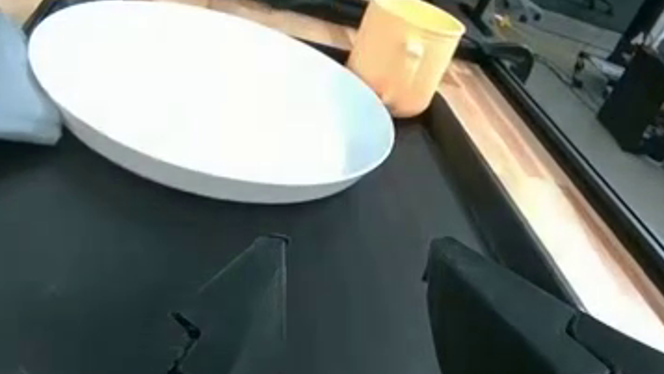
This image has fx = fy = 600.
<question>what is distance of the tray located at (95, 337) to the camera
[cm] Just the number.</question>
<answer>26</answer>
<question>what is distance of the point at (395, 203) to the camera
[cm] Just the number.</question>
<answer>43</answer>
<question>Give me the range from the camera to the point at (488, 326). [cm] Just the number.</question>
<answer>8</answer>
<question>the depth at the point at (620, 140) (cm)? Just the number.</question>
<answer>340</answer>
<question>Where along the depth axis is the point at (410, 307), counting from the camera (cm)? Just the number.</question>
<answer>34</answer>
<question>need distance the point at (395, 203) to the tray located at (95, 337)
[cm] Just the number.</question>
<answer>23</answer>
